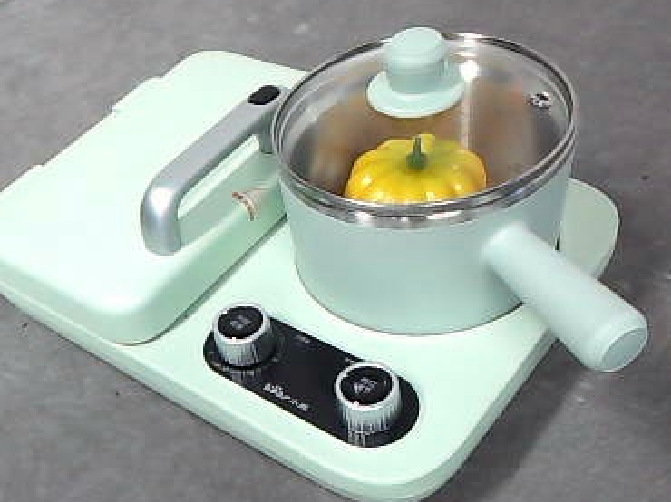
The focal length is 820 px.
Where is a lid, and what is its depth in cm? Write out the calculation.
Pixel: (479, 93)
Opposite edges: (272, 126), (573, 126)
Size in pixels = 573 − 272 = 301 px
Real size ≈ 15.7 cm
Depth = focal length × real size ÷ size in pixels = 820 × 15.7 ÷ 301 = 42.8 cm
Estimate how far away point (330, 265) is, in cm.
45.1
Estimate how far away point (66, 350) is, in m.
0.583
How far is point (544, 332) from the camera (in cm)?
44.5
